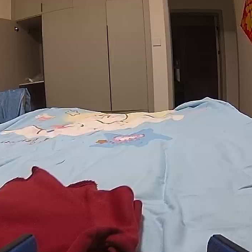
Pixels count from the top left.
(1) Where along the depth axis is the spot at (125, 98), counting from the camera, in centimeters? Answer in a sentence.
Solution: The estimated depth of the spot at (125, 98) from the camera is 313.8 cm.
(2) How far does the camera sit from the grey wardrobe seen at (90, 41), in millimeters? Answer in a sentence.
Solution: The grey wardrobe seen at (90, 41) is at a depth of 3100 mm.
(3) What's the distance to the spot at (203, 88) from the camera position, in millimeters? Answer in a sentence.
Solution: From the lens, the spot at (203, 88) is about 4484 mm away.
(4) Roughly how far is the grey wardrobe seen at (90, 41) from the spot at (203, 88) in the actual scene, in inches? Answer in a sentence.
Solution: The straight-line distance between the grey wardrobe seen at (90, 41) and the spot at (203, 88) is 88.7 in.
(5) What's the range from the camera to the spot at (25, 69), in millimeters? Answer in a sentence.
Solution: Along the camera's viewing axis, the spot at (25, 69) is 3554 mm out.
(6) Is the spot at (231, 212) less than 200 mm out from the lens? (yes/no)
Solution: no
